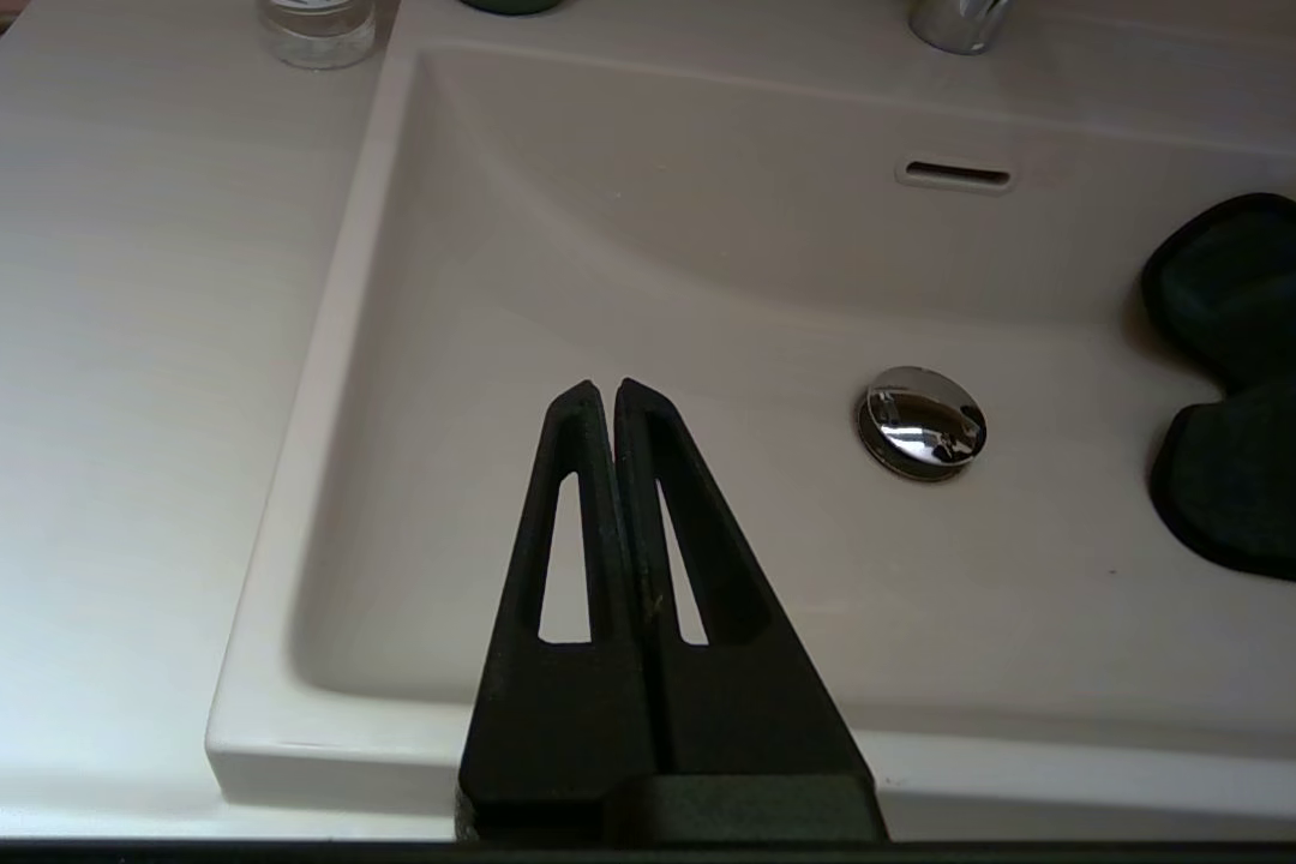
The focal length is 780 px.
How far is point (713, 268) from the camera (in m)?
0.459
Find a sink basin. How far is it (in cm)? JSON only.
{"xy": [743, 226], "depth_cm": 44.2}
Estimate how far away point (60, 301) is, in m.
0.357
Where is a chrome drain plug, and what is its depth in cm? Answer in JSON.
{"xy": [918, 412], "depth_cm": 43.1}
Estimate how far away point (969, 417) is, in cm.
43.0
